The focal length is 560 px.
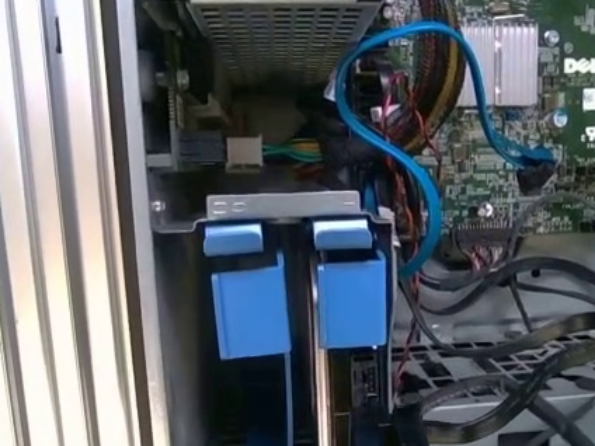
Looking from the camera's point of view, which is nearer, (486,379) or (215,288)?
(215,288)

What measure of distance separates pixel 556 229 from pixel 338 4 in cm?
21.4

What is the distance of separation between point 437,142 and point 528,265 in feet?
0.29

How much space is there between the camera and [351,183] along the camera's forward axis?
0.24 meters

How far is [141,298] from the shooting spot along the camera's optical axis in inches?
5.94

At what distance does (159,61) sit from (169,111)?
15mm

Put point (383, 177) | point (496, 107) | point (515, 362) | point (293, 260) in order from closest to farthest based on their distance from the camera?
point (293, 260) → point (383, 177) → point (515, 362) → point (496, 107)

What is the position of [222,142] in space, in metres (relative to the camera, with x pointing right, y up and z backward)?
(-0.024, 0.025, -0.180)

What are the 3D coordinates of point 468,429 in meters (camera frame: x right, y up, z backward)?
(0.071, -0.086, -0.222)

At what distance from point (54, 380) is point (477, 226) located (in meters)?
0.25

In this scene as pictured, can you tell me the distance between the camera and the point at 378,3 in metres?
0.15

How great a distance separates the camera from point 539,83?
0.980 feet

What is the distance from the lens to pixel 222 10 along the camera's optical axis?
0.16m

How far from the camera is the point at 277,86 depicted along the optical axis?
27.8 centimetres

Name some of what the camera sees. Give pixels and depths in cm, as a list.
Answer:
- disk (352, 302): 16.3 cm

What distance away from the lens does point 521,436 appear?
0.23 metres

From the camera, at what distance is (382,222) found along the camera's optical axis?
0.17 m

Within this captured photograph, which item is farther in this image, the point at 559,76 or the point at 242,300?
the point at 559,76
